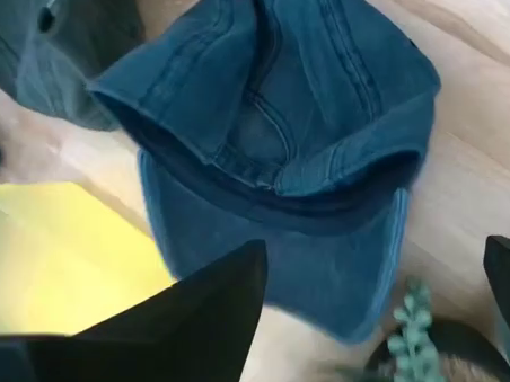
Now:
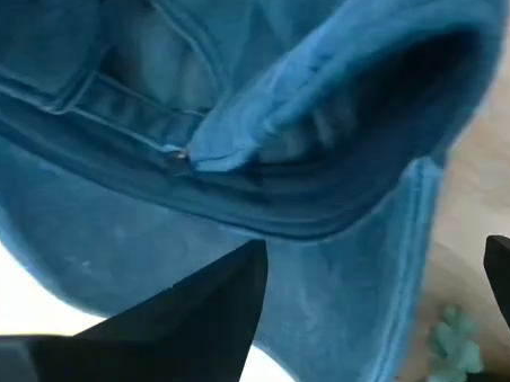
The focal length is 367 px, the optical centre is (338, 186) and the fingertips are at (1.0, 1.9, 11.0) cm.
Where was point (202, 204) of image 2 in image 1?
[268, 217]
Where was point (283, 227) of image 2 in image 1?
[318, 230]
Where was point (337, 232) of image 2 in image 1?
[351, 232]
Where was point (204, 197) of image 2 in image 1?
[270, 213]
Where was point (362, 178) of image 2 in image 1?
[367, 201]
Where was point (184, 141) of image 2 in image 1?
[271, 180]
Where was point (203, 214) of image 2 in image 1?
[269, 224]
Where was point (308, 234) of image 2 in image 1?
[334, 234]
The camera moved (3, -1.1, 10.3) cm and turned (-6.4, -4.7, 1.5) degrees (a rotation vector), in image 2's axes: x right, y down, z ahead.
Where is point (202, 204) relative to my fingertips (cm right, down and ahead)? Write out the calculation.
Match in image 1: (268, 217)
Lens distortion: small
With the camera's turn undone = (268, 217) rotated by (6.4, 4.7, -1.5) degrees = (299, 177)
Parallax in x = 299 - 202 = 97 px
Pixels from centre = 299 - 338 = -39 px
Depth = (focal length × move right - pixels from centre × move ahead) / parallax = (367 × 3 - (-39) × 10.3) / 97 = (1101 - (-401.7)) / 97 = 1502.7 / 97 = 15.5 cm
Right of the camera = (x - centre x) × depth / focal length = (202 - 338) × 15.5 / 367 = -5.7 cm
Down from the camera = (y - centre y) × depth / focal length = (204 - 186) × 15.5 / 367 = 0.8 cm
From the fingertips = (right, down, depth) - fingertips = (-5.7, 0.8, 15.5) - (1.0, 1.9, 11.0) = (-6.7, -1.1, 4.5) cm
If I closed now, would that point be between the fingertips? no
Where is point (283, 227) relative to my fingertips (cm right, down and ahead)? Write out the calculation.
Match in image 1: (318, 230)
Lens distortion: small
With the camera's turn undone = (318, 230) rotated by (6.4, 4.7, -1.5) degrees = (349, 189)
Parallax in x = 349 - 283 = 66 px
Pixels from centre = 349 - 338 = 11 px
Depth = (focal length × move right - pixels from centre × move ahead) / parallax = (367 × 3 - 11 × 10.3) / 66 = (1101 - 113.3) / 66 = 987.7 / 66 = 15.0 cm
Right of the camera = (x - centre x) × depth / focal length = (283 - 338) × 15.0 / 367 = -2.2 cm
Down from the camera = (y - centre y) × depth / focal length = (227 - 186) × 15.0 / 367 = 1.7 cm
From the fingertips = (right, down, depth) - fingertips = (-2.2, 1.7, 15.0) - (1.0, 1.9, 11.0) = (-3.2, -0.2, 4.0) cm
If I closed now, would that point be between the fingertips? no
